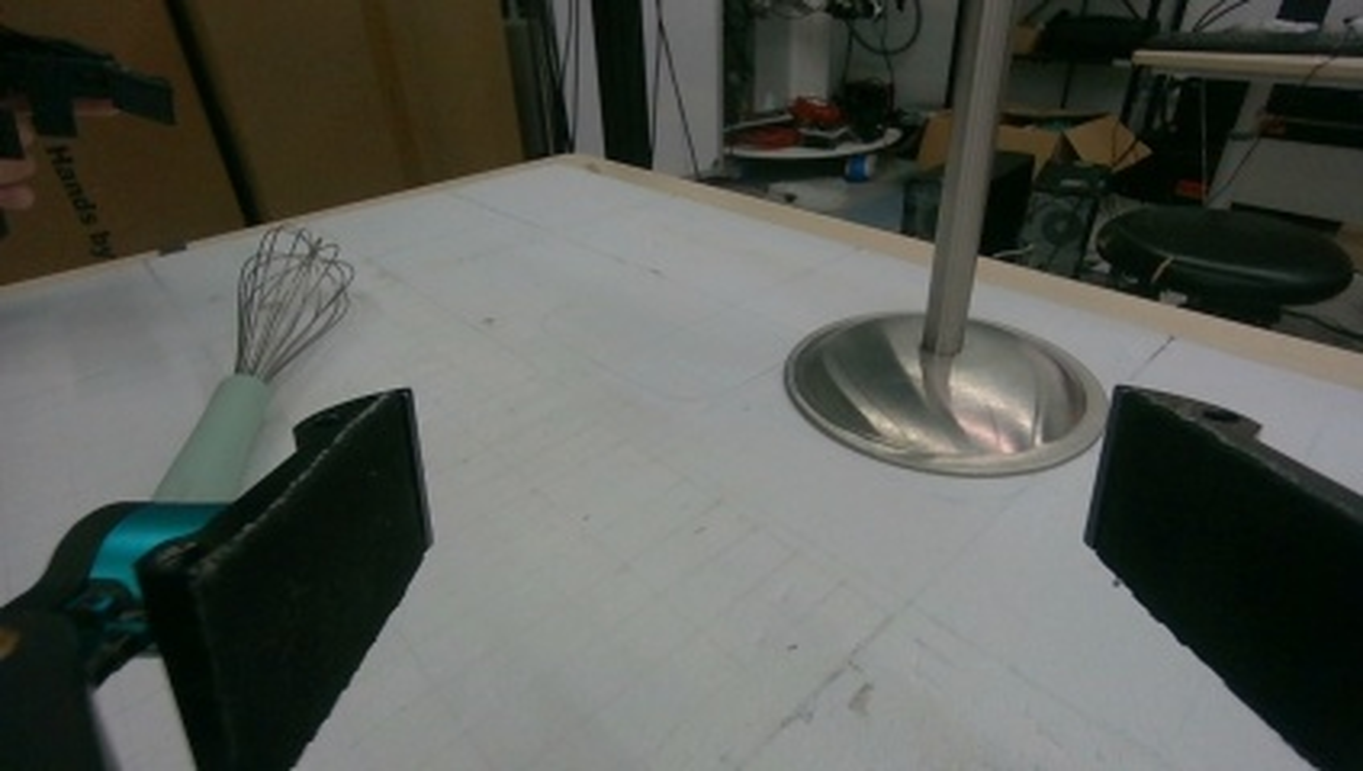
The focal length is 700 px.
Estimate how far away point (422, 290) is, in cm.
47.1
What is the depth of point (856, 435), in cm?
30.3
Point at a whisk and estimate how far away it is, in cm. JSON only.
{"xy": [297, 271], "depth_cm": 51.1}
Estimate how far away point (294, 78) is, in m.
1.673
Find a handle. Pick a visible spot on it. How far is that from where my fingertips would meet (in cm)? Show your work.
Where the fingertips would meet: at (736, 425), depth ≈ 11.2 cm
Handle: at (207, 473), depth ≈ 27.2 cm
Ahead = object depth - fingertip depth = 27.2 - 11.2 = 16.0 cm
Right of the fingertips ≈ -19.5 cm
Down from the fingertips ≈ 2.9 cm
Straight-line distance = √(ahead² + right² + down²) = √(16.0² + (-19.5)² + 2.9²) = 25.4 cm
